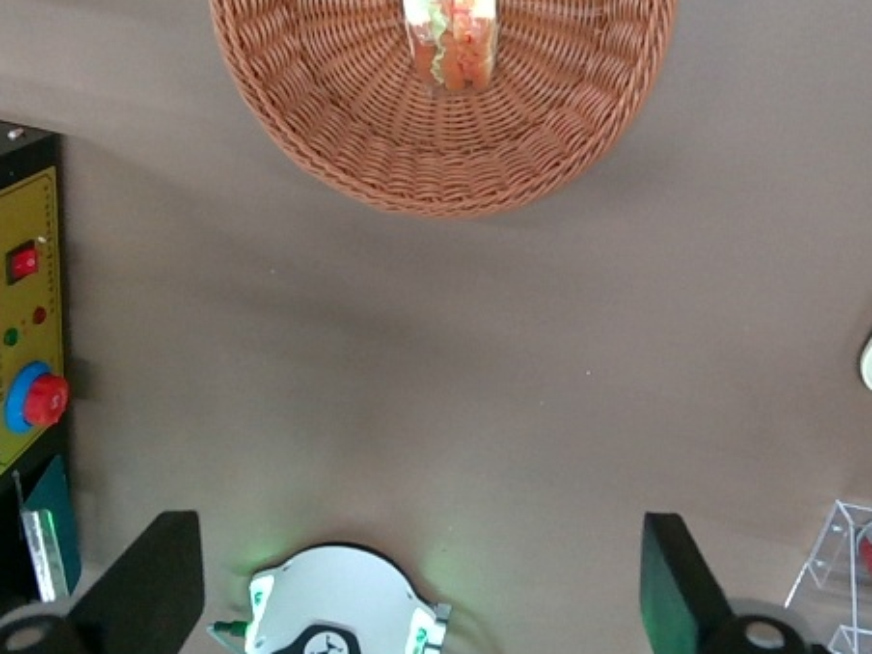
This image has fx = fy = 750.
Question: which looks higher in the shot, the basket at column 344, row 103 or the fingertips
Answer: the basket at column 344, row 103

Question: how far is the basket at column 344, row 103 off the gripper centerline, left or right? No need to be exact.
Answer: left 9 cm

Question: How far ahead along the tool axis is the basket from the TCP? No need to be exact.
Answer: around 40 cm

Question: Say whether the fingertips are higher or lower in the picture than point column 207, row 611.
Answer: higher

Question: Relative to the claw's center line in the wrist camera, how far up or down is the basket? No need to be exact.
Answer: up 12 cm

